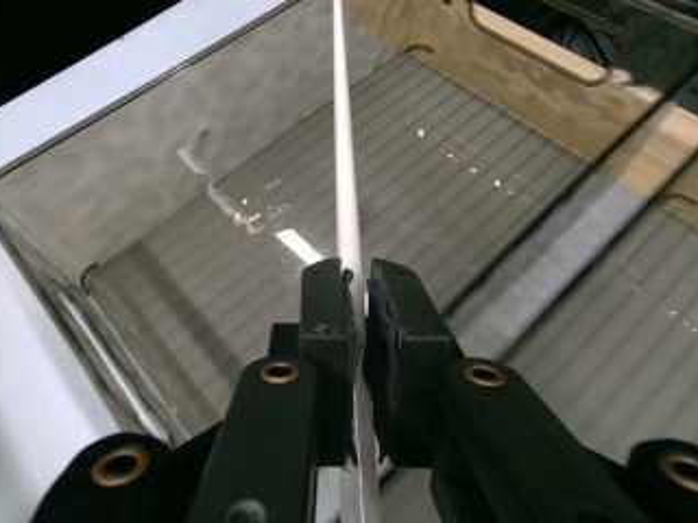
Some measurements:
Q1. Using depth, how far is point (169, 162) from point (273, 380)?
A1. 188 mm.

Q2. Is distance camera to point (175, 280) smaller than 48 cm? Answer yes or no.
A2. Yes.

